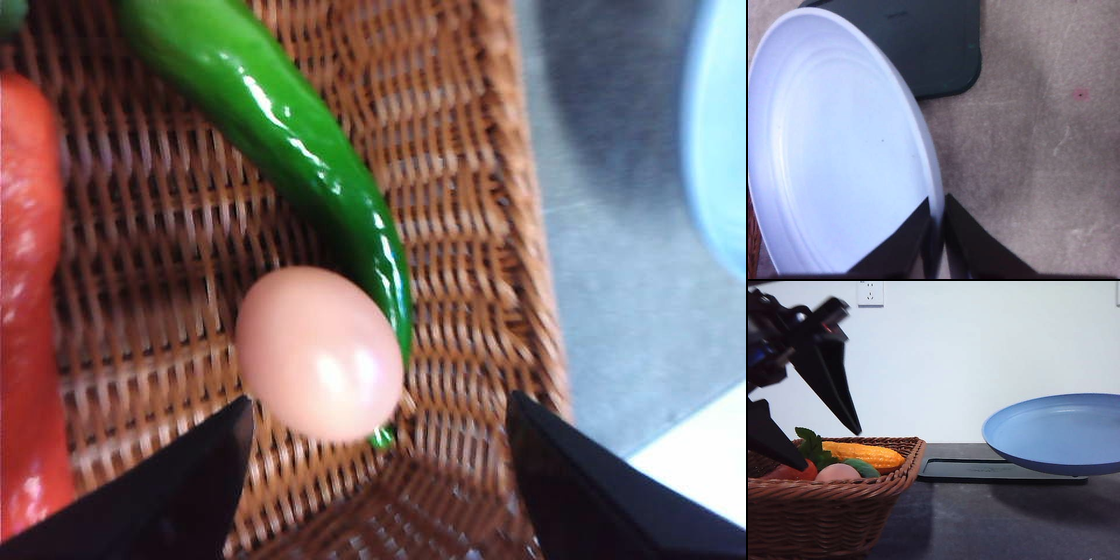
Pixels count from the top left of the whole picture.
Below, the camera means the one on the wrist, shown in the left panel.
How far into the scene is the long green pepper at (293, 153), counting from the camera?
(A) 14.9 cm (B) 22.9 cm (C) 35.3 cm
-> (A) 14.9 cm
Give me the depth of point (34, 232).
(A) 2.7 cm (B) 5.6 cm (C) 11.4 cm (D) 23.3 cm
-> (C) 11.4 cm
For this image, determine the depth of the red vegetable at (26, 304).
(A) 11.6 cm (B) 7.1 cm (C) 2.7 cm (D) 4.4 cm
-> (A) 11.6 cm
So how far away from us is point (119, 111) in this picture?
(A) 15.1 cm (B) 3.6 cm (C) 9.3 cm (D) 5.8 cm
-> (A) 15.1 cm
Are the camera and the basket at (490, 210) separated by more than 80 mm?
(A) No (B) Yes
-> (B) Yes
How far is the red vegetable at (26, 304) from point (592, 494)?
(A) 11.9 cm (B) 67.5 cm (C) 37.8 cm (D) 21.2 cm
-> (A) 11.9 cm
